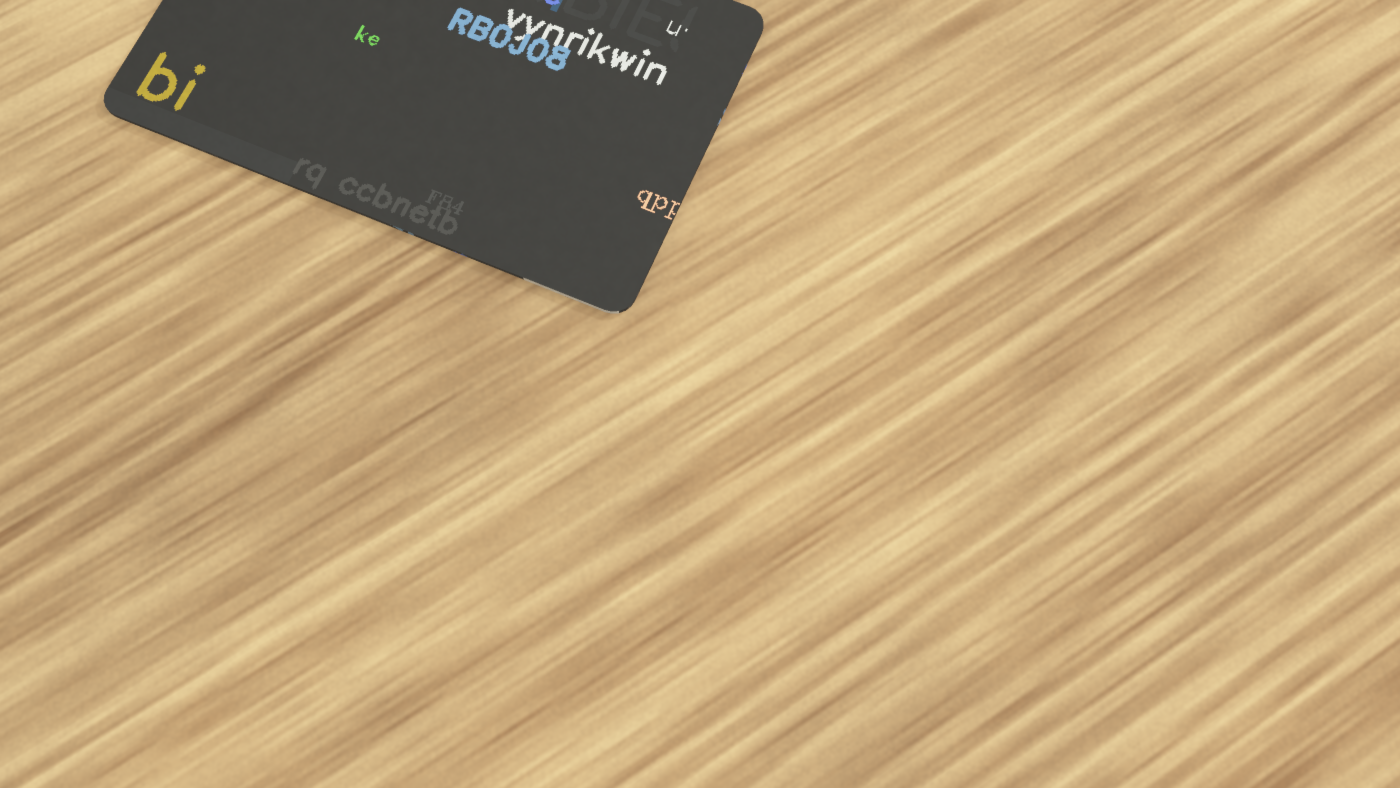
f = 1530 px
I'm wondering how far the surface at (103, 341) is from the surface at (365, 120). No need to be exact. about 0.05 metres
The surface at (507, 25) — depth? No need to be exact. about 0.23 metres
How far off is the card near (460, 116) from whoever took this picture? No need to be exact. about 0.23 metres
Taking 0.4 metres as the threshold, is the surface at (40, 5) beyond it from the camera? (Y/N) N
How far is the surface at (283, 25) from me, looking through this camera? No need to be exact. about 0.23 metres
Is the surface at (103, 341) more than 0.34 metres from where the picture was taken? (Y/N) N
